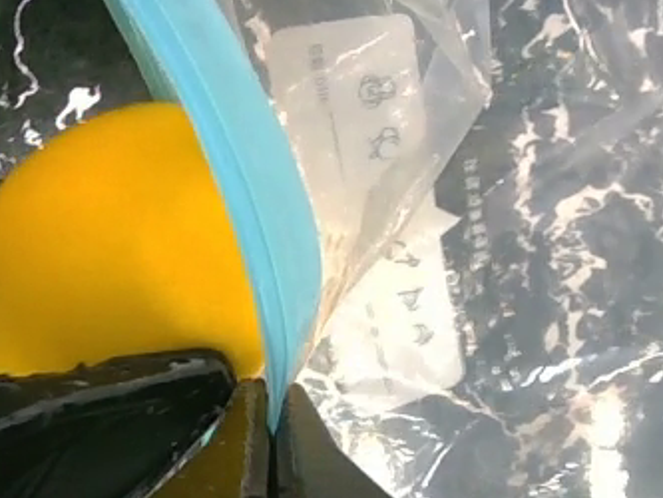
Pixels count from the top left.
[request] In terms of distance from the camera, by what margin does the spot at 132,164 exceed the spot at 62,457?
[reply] Estimated 2.4 centimeters.
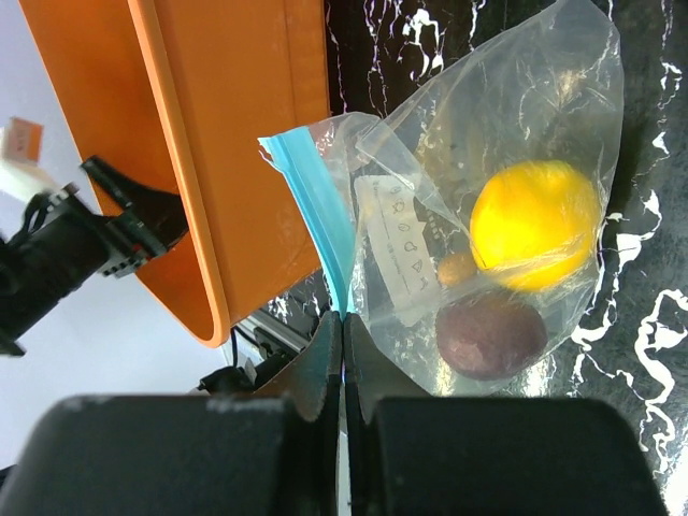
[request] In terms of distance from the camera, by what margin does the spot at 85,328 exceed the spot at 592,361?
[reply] Estimated 44.6 centimeters.
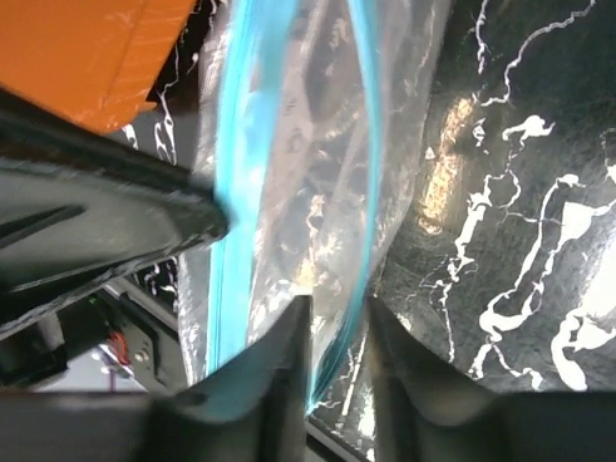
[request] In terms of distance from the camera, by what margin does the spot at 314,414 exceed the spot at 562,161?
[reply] Estimated 19.6 centimeters.
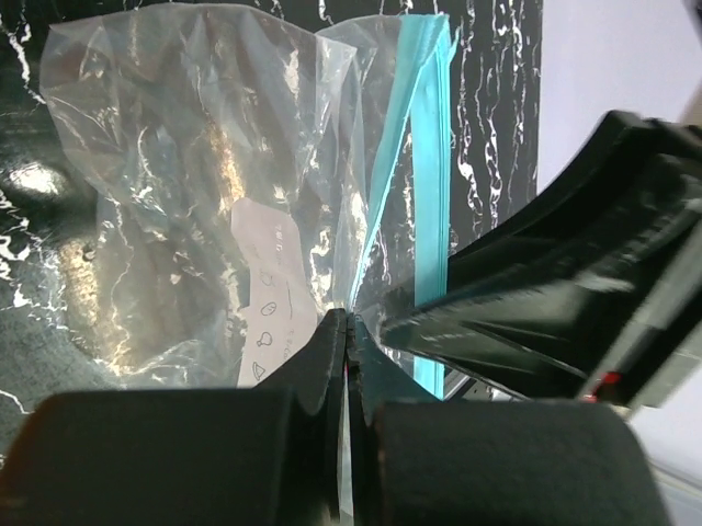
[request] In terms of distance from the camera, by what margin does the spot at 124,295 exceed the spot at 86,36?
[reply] Estimated 3.9 centimeters.
